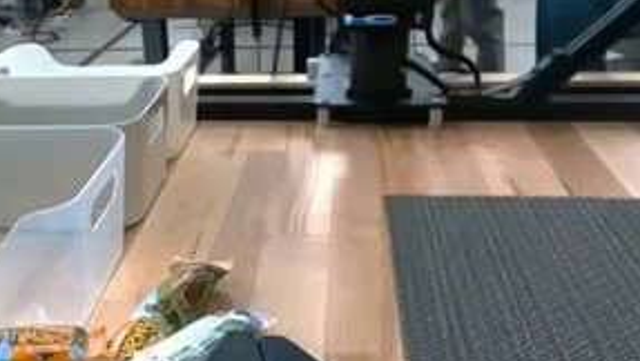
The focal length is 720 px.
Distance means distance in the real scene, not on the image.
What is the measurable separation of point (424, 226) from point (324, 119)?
0.808ft

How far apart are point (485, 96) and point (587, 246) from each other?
26.7cm

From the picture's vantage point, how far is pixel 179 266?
427 mm

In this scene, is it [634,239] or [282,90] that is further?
[282,90]

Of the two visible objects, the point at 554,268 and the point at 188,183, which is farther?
the point at 188,183

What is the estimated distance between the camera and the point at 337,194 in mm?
577

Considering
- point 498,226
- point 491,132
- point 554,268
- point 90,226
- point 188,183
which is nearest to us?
point 90,226

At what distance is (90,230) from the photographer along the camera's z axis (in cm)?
39.6

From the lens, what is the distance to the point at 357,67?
2.425 ft

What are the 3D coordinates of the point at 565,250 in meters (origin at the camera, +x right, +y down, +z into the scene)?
(0.154, 0.046, 0.489)

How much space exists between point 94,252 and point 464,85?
45.5cm

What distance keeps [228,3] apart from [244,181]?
47.17 inches

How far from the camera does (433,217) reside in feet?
1.76

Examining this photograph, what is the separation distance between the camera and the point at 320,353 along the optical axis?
37.9 centimetres

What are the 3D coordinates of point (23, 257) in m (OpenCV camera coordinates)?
(-0.163, 0.042, 0.376)

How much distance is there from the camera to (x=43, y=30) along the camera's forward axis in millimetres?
4673

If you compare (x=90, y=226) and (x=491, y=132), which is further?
(x=491, y=132)

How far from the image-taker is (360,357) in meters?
0.38

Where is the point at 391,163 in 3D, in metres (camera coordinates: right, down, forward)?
(0.058, -0.013, 0.639)

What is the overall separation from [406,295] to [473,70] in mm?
380

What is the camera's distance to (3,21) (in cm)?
485.2

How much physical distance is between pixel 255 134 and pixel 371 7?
0.16 meters

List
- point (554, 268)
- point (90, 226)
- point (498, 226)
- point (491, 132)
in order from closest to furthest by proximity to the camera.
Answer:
point (90, 226), point (554, 268), point (498, 226), point (491, 132)
